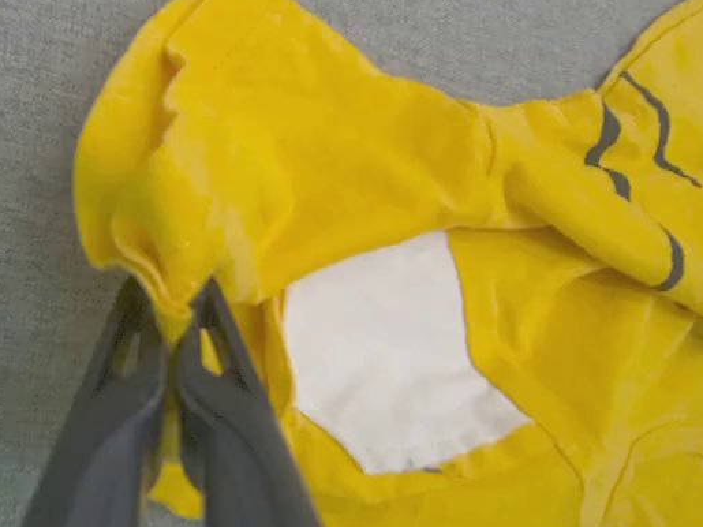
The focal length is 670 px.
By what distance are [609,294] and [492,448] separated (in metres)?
0.070

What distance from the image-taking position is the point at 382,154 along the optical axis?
0.171 meters

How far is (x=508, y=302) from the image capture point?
0.663 feet

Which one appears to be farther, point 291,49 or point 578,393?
point 578,393

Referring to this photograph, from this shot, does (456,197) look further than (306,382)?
Yes

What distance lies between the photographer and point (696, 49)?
0.977ft

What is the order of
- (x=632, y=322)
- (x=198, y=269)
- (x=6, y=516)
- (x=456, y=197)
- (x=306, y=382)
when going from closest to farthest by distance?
(x=198, y=269)
(x=6, y=516)
(x=306, y=382)
(x=456, y=197)
(x=632, y=322)

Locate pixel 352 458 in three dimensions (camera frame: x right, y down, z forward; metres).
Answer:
(0.000, 0.043, 0.155)

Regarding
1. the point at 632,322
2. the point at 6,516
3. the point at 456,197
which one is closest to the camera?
the point at 6,516

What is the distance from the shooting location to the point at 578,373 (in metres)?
0.202

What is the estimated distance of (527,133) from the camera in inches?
8.27

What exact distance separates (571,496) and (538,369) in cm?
3.4

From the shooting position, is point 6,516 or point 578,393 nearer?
point 6,516

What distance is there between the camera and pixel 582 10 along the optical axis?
0.266 meters

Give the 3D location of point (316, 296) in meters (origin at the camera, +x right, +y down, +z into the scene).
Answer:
(-0.009, 0.008, 0.165)

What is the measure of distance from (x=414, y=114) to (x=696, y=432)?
15.0cm

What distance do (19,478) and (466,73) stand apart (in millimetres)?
175

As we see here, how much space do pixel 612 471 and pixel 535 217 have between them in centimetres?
6.7

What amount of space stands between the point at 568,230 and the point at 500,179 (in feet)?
0.087

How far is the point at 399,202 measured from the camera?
0.172 meters

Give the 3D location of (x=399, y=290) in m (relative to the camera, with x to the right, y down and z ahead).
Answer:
(0.011, 0.007, 0.179)

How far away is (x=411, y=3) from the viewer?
0.705 feet

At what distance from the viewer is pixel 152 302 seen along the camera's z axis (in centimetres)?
8.9
